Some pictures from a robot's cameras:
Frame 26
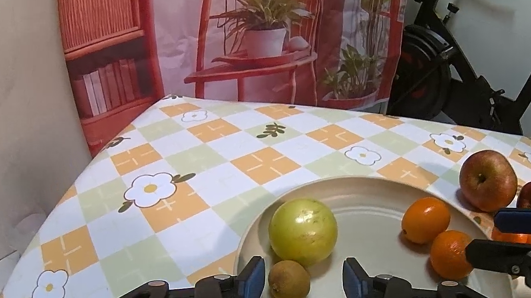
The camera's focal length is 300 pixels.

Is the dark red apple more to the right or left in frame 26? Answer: Right.
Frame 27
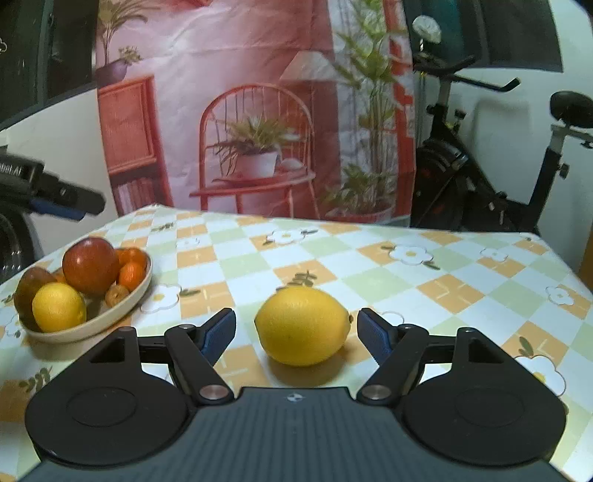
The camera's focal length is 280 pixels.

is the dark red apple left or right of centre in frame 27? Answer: Left.
